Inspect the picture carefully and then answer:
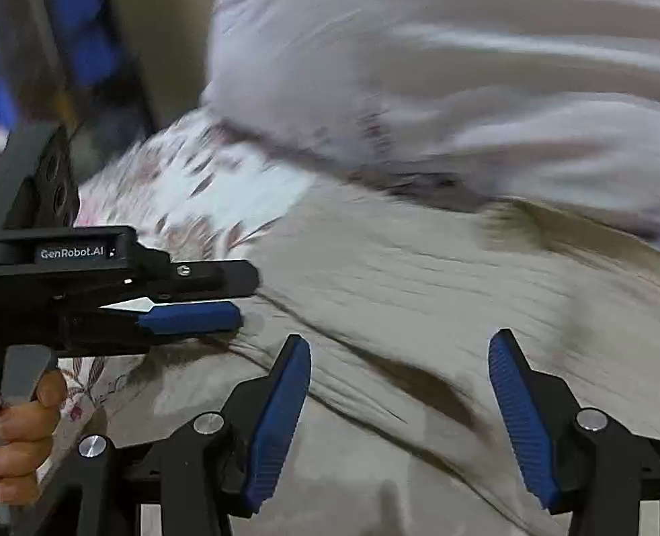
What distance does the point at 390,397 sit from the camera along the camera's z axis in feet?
0.717

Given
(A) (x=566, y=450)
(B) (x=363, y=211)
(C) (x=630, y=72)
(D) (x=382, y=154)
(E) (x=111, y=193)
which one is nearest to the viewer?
(A) (x=566, y=450)

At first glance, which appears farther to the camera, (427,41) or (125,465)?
(427,41)

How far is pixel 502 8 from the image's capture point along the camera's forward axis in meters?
0.180

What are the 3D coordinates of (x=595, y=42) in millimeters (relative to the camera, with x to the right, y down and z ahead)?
(138, -121, 165)

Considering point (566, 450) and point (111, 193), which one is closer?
point (566, 450)

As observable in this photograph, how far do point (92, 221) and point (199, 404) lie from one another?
358mm

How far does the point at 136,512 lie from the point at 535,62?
25.6 centimetres

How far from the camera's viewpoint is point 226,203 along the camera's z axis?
1.348ft

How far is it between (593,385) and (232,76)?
40.2 centimetres

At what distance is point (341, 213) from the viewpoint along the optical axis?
13.64 inches

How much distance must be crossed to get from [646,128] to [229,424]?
242 millimetres

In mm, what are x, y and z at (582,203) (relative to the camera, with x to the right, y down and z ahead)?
(146, -36, 209)

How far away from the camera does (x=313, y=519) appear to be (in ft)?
0.590

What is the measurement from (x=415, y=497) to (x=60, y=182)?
24.5cm

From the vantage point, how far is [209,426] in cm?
8.2

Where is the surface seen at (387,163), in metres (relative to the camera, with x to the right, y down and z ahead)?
(0.041, -0.076, 0.296)

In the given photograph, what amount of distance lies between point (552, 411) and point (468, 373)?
142 mm

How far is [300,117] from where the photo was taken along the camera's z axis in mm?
324

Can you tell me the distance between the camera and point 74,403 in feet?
0.863

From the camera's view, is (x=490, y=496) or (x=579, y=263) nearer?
(x=490, y=496)

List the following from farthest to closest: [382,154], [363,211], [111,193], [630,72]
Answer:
[111,193]
[363,211]
[382,154]
[630,72]

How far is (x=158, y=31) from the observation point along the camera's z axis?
0.803 meters
